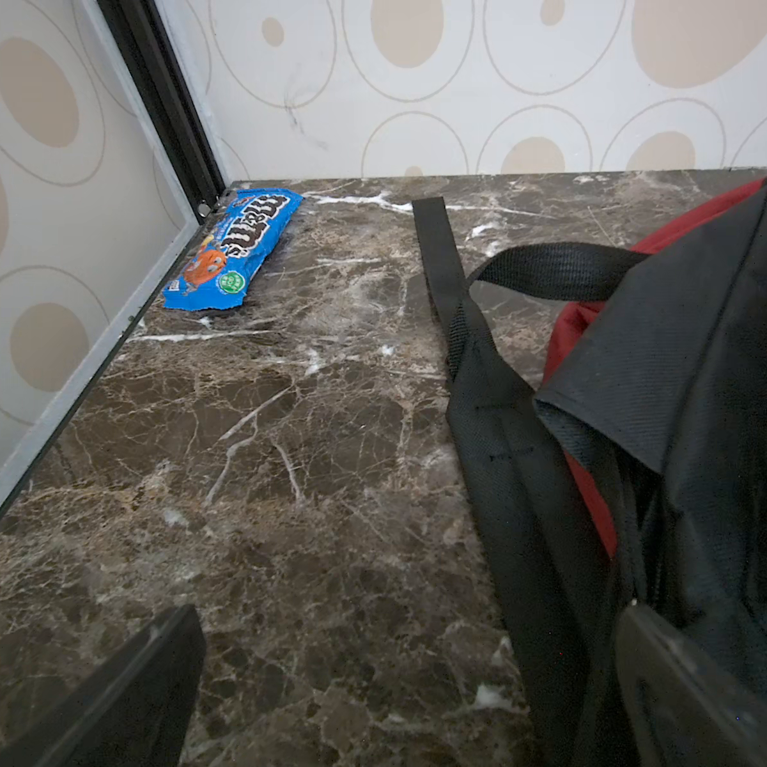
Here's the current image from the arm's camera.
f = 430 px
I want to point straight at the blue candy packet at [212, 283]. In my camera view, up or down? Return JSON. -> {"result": "up"}
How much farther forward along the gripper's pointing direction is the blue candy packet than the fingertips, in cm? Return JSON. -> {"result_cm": 21.6}
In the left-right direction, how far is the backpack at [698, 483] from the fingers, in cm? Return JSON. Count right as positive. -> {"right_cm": 8.6}
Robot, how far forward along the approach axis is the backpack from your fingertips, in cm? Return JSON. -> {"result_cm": 3.8}
